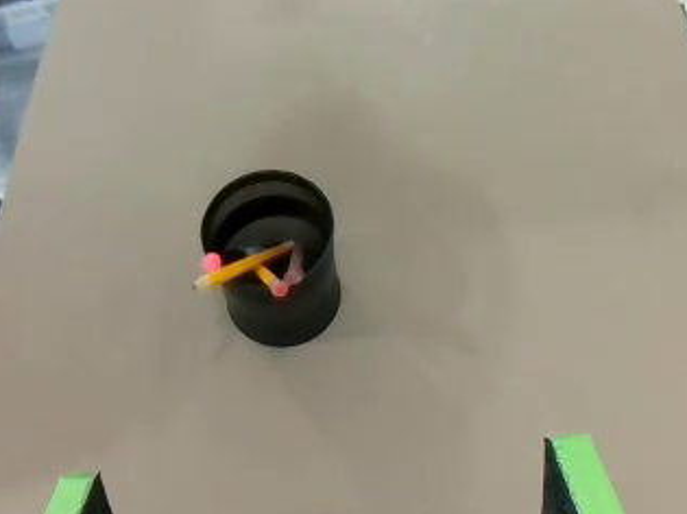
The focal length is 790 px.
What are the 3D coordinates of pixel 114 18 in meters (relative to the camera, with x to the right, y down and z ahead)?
(-0.215, -0.225, 0.701)

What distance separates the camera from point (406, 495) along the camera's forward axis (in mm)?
499

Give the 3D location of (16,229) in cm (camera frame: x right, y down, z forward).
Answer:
(-26.4, -2.2, 60.1)

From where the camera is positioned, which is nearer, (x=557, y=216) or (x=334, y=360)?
(x=334, y=360)

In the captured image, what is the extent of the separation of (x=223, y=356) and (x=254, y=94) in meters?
0.23

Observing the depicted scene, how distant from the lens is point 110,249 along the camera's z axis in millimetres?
590

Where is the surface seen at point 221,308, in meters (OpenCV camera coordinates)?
(-0.088, 0.037, 0.565)

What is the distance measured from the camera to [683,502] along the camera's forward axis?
48.4cm

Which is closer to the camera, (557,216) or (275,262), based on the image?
(275,262)

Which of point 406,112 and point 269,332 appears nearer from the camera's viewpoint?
point 269,332

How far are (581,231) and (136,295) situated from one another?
0.34 meters

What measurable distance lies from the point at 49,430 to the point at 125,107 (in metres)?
0.28

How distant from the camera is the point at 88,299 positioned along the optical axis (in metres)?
0.57

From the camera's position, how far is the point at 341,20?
0.69m

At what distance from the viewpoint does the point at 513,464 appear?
505 mm

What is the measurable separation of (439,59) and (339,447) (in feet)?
1.12

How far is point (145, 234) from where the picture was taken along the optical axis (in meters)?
0.59

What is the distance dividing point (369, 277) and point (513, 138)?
17.0 cm

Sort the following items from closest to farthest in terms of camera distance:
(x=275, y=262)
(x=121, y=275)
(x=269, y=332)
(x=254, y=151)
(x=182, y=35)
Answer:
(x=275, y=262) < (x=269, y=332) < (x=121, y=275) < (x=254, y=151) < (x=182, y=35)

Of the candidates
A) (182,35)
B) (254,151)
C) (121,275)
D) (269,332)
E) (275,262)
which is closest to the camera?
(275,262)

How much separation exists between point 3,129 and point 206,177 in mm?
1434

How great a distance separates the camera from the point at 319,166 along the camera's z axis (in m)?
0.62

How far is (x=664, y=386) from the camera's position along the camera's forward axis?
1.716 feet
